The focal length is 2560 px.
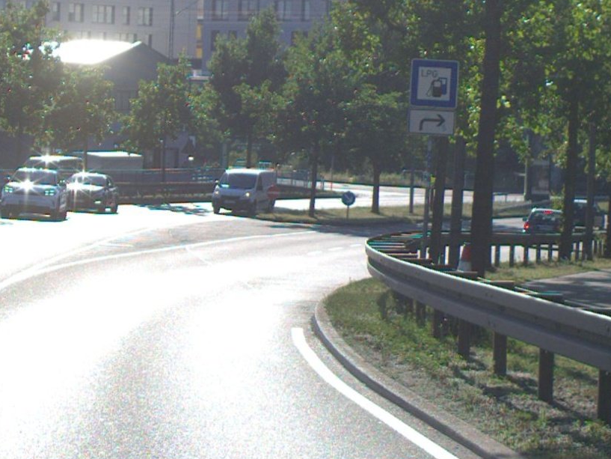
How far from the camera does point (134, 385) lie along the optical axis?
747 inches

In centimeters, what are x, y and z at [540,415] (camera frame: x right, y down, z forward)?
(146, 115, 1601)

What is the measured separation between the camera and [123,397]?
17.8 meters

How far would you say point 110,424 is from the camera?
1587 cm

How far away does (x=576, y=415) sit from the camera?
647 inches

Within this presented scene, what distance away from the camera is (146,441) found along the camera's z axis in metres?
14.9

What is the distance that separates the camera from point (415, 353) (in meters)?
21.4

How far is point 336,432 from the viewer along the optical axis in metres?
15.8

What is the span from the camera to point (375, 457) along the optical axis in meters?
14.4

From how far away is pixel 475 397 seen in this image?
17460mm

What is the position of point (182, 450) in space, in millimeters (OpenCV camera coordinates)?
(-694, 1241, 14516)

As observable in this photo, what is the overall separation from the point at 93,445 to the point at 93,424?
1121mm

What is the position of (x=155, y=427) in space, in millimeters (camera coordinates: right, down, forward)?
(-923, 1211, 15760)
